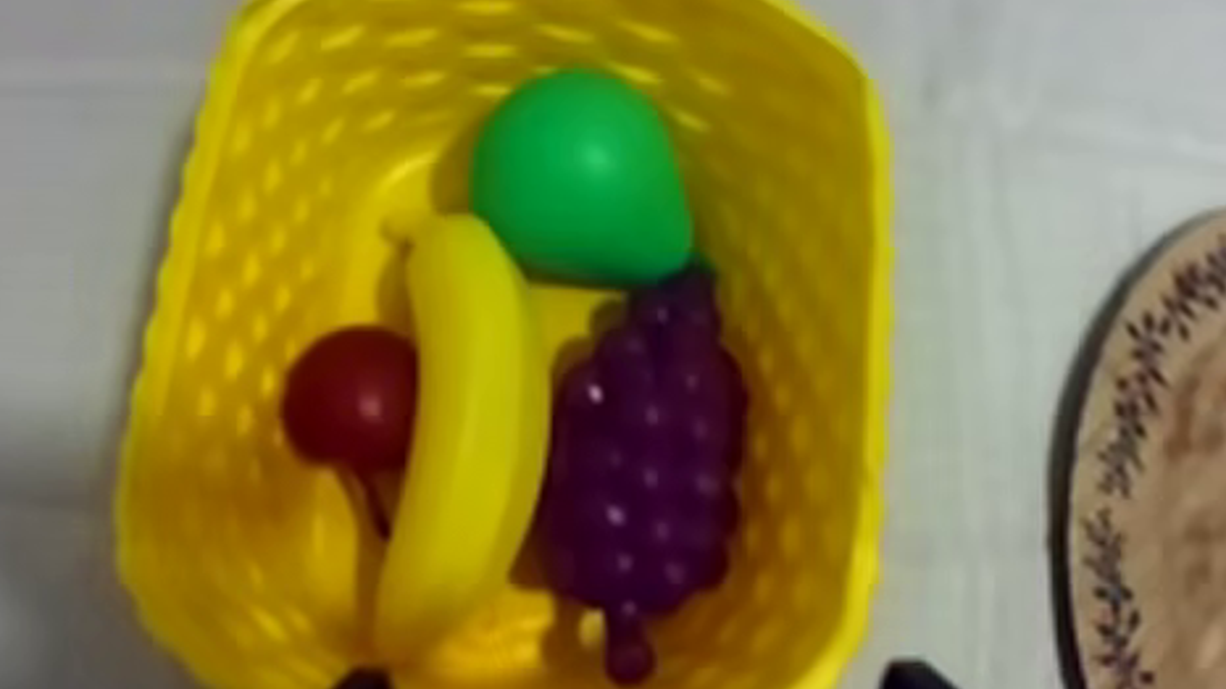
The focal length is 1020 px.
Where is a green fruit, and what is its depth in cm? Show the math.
Position in the image: (582, 201)
Edges: (472, 178), (680, 178)
Size in the image = 680 - 472 = 208 px
Actual size: about 6.6 cm
Distance = focal length * actual size / size in the image = 1020 * 6.6 / 208 = 32.4 cm
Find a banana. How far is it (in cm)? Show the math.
Position in the image: (477, 458)
Edges: (450, 627), (489, 232)
Size in the image = sqrt((489 - 450)^2 + (627 - 232)^2) = 397 px
Actual size: about 12.2 cm
Distance = focal length * actual size / size in the image = 1020 * 12.2 / 397 = 31.3 cm
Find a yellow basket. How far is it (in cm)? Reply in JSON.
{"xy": [385, 38], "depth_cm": 29.9}
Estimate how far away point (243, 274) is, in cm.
27.4
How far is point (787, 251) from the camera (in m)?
0.306
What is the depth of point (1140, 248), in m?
0.348
